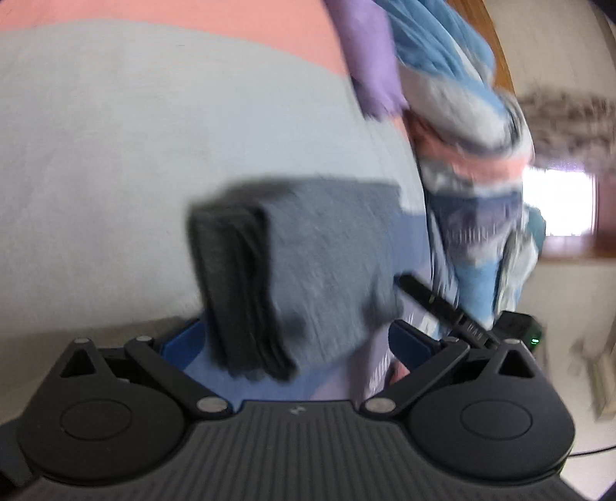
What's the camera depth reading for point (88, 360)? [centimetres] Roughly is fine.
7
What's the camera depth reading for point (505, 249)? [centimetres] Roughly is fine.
81
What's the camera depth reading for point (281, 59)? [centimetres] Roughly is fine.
26
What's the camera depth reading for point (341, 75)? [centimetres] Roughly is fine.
36
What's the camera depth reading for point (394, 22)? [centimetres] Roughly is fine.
48
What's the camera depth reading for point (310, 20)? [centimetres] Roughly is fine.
29
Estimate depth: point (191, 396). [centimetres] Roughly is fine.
6
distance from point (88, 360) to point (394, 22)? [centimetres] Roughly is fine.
77
